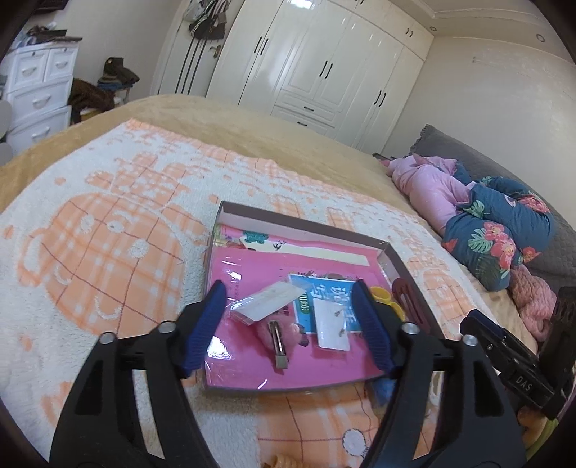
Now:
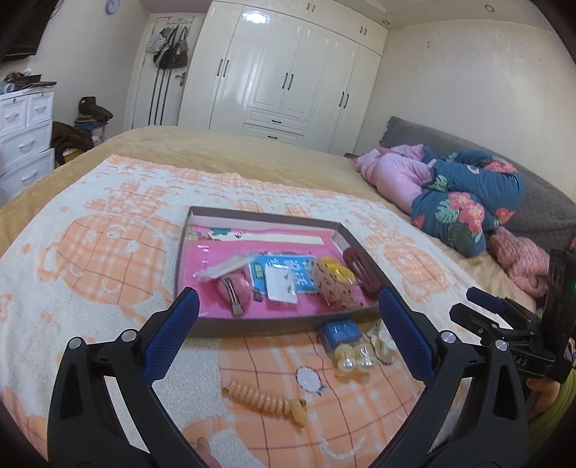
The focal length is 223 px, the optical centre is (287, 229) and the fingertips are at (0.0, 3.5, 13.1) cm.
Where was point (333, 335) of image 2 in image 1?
[384, 392]
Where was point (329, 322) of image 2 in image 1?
[383, 377]
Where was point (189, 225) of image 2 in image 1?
[217, 225]
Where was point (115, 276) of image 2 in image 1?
[112, 293]
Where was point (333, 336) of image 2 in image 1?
[385, 393]
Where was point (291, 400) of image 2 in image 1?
[335, 466]
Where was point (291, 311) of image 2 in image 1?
[340, 359]
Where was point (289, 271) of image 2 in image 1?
[340, 306]
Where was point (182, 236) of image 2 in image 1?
[210, 241]
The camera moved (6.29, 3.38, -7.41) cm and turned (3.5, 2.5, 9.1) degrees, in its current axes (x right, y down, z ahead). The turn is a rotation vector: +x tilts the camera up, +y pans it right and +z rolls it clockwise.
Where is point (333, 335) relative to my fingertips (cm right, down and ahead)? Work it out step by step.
Match in image 1: (384, 392)
Lens distortion: too large to triangulate
Estimated depth ≈ 22.3 cm
Right of the camera ≈ 5.0 cm
Down from the camera ≈ 11.7 cm
Offset = (right, down, depth) - fingertips = (5.0, 11.7, 22.3) - (0.0, 3.5, 13.1) = (5.0, 8.2, 9.2) cm
If I closed now, would that point be between the fingertips? no
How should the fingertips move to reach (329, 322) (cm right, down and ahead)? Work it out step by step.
Match in image 1: (383, 377)
Lens distortion: too large to triangulate
Estimated depth ≈ 23.8 cm
Right of the camera ≈ 4.8 cm
Down from the camera ≈ 10.7 cm
Offset = (right, down, depth) - fingertips = (4.8, 10.7, 23.8) - (0.0, 3.5, 13.1) = (4.8, 7.2, 10.7) cm
If I closed now, would that point be between the fingertips? no
